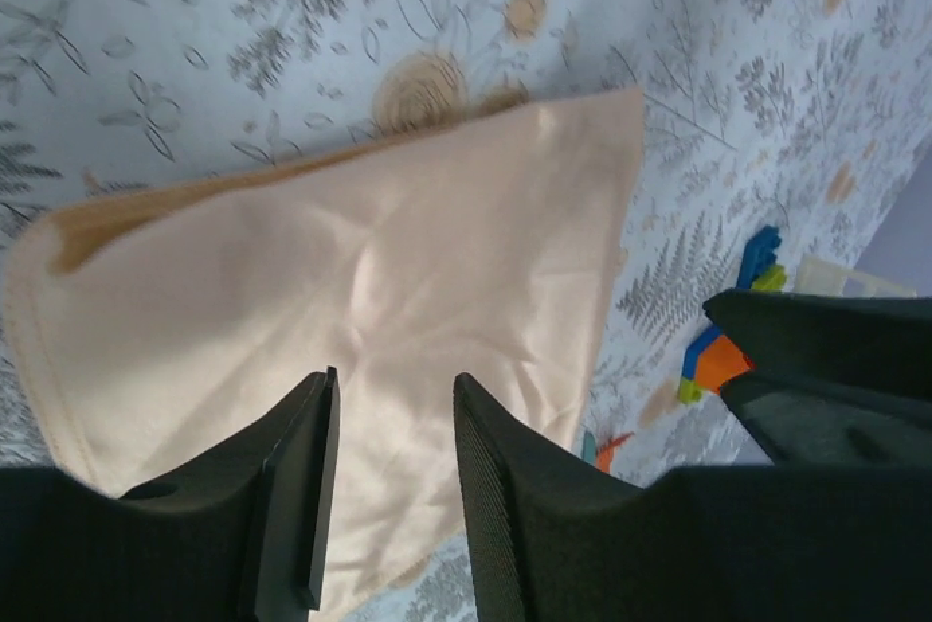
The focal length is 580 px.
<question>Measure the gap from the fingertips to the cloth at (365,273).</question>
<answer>59 mm.</answer>
